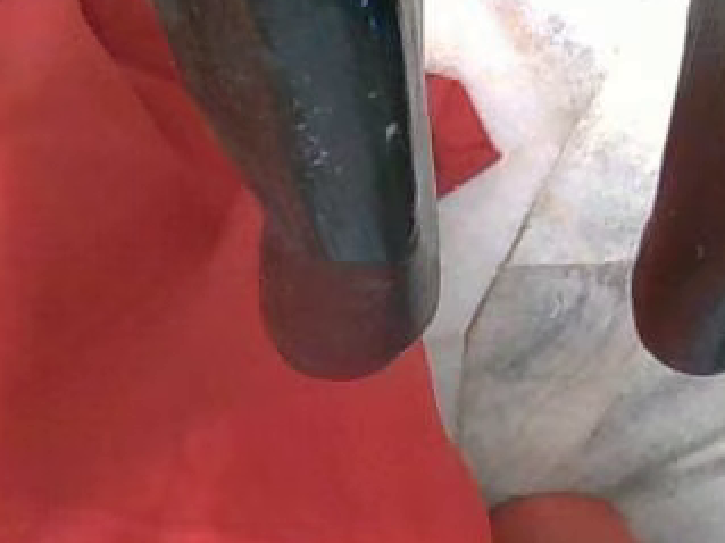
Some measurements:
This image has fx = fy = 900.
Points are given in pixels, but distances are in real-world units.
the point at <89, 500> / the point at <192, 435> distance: 4.2 centimetres
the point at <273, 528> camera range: 28.3 centimetres
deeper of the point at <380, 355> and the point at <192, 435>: The point at <192, 435>
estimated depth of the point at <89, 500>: 26.0 centimetres
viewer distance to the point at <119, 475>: 27.1 centimetres
